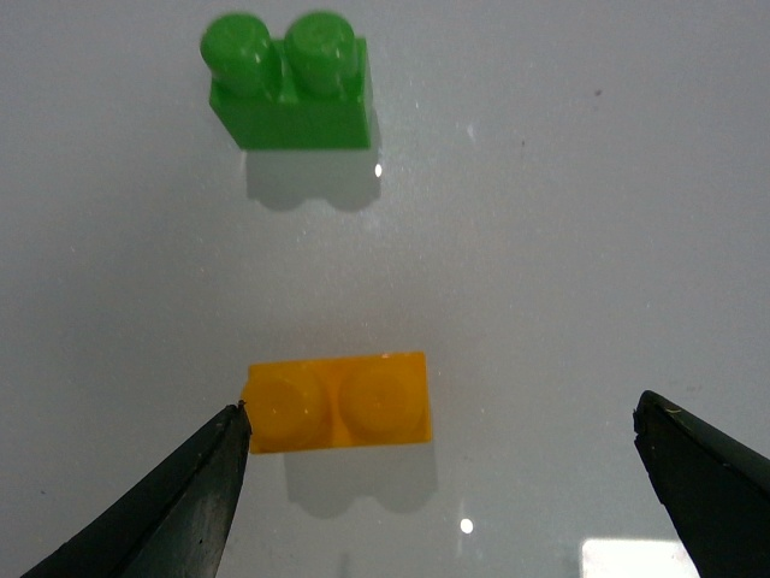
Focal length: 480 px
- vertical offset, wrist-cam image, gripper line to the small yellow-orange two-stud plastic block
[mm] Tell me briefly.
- It's 39 mm down.
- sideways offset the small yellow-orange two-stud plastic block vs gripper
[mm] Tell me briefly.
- Something like 23 mm to the left.
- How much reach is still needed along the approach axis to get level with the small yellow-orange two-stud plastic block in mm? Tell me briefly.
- About 40 mm along the axis.
